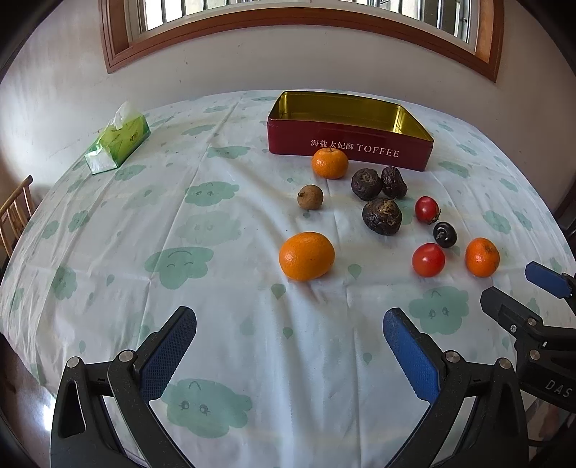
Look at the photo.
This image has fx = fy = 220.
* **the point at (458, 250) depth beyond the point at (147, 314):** 3.6cm.
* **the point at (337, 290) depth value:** 16.6cm.
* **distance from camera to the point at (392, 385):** 11.8cm.
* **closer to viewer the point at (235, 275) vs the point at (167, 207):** The point at (235, 275).
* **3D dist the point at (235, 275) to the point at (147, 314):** 8.6cm.
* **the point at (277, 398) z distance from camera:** 11.8cm.
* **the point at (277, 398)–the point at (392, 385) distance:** 7.9cm.
